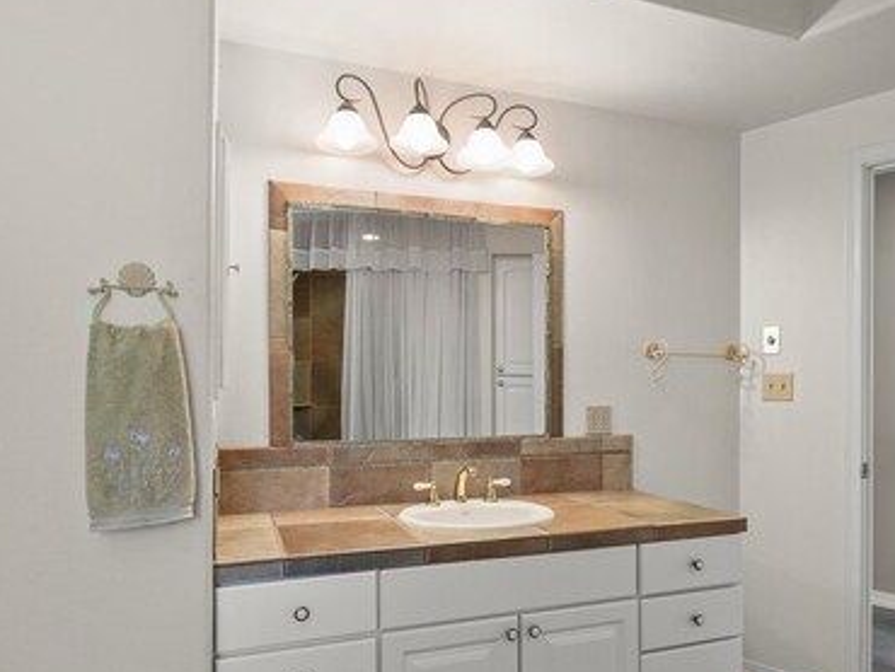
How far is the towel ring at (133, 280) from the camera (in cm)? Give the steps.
Edges: (87, 291), (178, 293)
True size ~ 19.2 cm
Size in the image = sqrt((178 - 87)**2 + (293 - 291)**2) = 91 px
Focal length ~ 690 px
Distance from the camera = focal length * true size / size in the image = 690 * 19.2 / 91 = 145.6 cm
